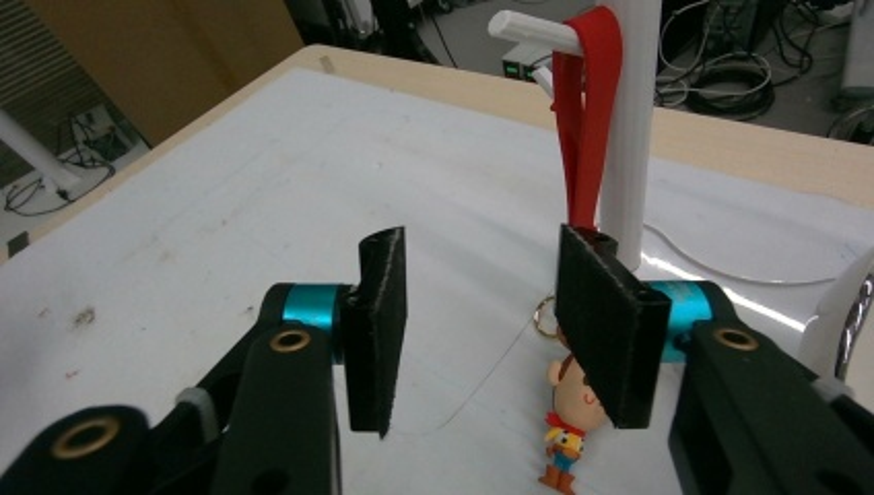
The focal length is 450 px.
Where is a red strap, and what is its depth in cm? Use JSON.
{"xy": [580, 116], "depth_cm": 15.5}
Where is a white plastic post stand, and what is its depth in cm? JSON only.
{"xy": [514, 25], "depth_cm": 12.1}
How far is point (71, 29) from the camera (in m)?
1.425
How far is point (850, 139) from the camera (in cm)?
100.9
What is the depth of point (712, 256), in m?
0.238
